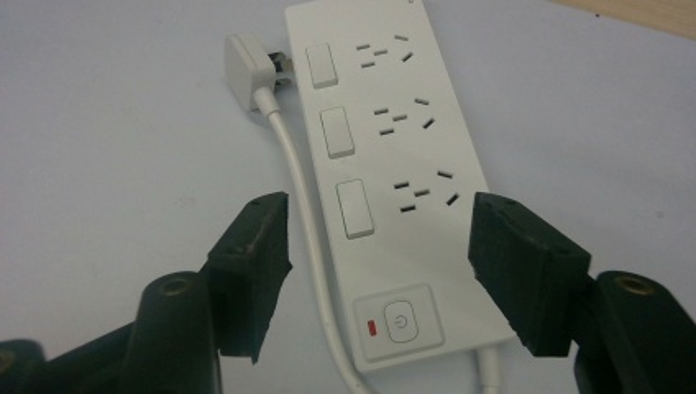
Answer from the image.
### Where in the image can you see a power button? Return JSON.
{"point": [398, 322]}

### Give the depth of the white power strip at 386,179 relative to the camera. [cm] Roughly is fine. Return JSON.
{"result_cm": 19}

